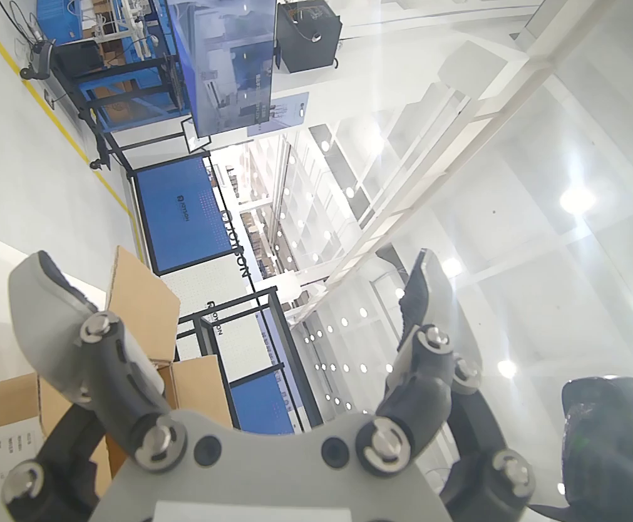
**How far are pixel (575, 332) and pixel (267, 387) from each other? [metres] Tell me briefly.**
About 3.88m, straight-line.

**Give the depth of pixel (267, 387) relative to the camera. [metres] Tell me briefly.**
Somewhere near 3.07m.

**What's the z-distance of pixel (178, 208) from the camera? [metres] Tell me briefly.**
About 3.45m from the camera.

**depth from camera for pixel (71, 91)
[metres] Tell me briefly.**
Maybe 1.98m.

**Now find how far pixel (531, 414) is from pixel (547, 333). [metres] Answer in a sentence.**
That's roughly 1.21m.

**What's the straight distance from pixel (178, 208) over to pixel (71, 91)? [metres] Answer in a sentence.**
The distance is about 1.65m.

